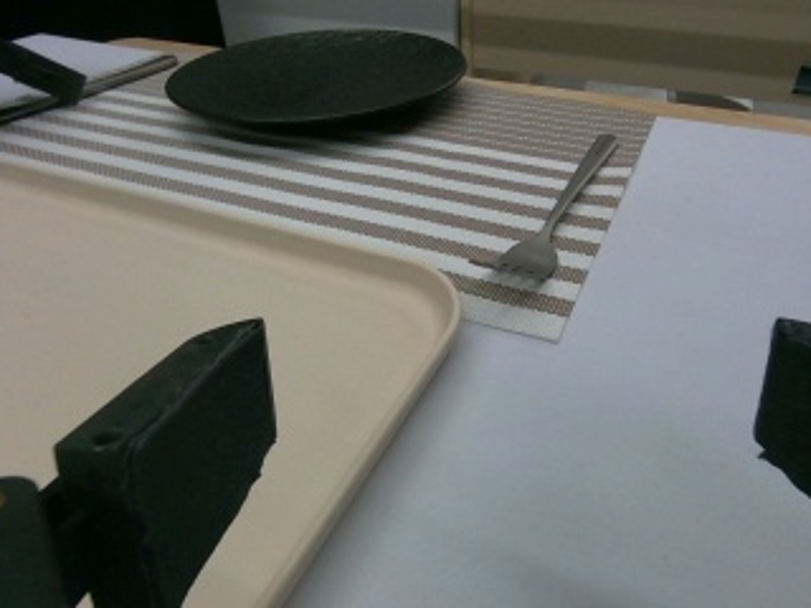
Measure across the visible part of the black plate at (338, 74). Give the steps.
Actual size: about 20.3 cm
Edge pixels: (165, 89), (464, 66)
Size in the image = sqrt((464 - 165)^2 + (89 - 66)^2) = 300 px
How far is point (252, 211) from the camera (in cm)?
27.7
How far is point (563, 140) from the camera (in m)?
0.345
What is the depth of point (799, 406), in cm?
8.6
